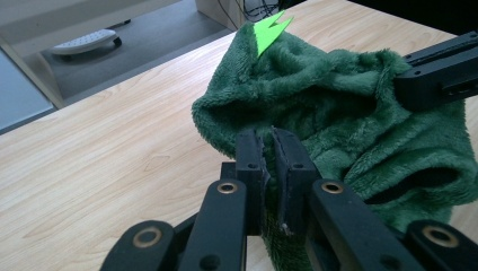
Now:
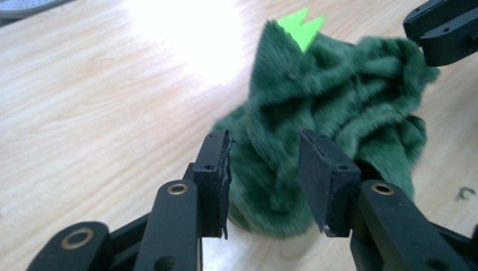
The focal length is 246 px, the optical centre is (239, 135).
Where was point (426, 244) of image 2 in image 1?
on the gripper
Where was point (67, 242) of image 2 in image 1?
on the gripper
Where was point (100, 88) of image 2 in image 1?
[157, 197]
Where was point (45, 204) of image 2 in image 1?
out of view
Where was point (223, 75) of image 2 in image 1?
hidden
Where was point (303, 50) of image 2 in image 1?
moved
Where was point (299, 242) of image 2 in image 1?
out of view
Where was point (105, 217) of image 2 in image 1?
out of view
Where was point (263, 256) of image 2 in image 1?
out of view
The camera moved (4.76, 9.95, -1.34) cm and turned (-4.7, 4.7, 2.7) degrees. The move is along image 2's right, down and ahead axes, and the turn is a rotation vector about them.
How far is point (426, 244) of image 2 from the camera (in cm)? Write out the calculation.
In image 1: it moves with the camera, so can't triangulate
Estimated depth ≈ 5.0 cm
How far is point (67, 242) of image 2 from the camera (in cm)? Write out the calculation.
In image 1: it moves with the camera, so can't triangulate
Estimated depth ≈ 5.3 cm
